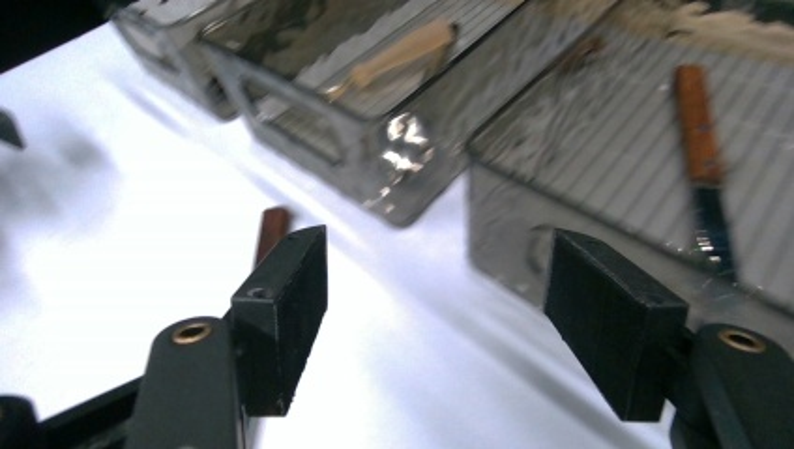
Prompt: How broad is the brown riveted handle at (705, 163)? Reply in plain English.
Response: The real-world width of the brown riveted handle at (705, 163) is close to 15 mm.

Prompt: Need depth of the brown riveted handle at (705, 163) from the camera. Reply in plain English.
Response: The brown riveted handle at (705, 163) sits 210 mm from the camera.

